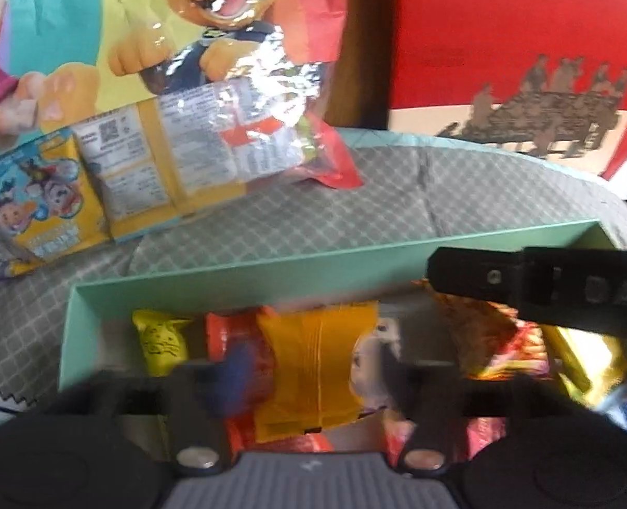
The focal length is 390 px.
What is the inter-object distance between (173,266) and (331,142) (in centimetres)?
16.4

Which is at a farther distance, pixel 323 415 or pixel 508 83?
pixel 508 83

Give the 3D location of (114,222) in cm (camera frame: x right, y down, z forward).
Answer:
(-14.4, -2.3, 25.4)

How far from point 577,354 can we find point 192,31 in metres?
0.33

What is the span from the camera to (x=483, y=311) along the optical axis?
197mm

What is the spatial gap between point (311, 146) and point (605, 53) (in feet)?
1.12

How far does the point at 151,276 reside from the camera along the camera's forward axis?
0.19m

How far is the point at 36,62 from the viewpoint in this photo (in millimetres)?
166

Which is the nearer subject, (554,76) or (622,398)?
(622,398)

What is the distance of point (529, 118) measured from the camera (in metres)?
0.35

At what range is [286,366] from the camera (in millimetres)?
181

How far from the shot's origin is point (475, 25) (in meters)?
0.26

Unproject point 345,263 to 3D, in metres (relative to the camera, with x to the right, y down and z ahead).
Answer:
(0.018, 0.005, 0.219)

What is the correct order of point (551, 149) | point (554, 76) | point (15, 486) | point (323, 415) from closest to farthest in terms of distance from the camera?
point (15, 486)
point (323, 415)
point (554, 76)
point (551, 149)

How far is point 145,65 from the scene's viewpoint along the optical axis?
0.20 m

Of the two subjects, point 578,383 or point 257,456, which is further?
point 578,383

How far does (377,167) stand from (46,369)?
0.32 metres

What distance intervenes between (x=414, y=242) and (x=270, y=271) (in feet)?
0.28

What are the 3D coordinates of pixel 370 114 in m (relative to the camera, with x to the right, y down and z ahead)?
(0.054, -0.131, 0.344)

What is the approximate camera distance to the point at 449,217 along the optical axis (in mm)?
324

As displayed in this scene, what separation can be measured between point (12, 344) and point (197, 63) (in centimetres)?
22.2

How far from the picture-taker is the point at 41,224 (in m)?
0.22

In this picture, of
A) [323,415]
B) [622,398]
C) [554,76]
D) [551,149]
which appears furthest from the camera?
[551,149]
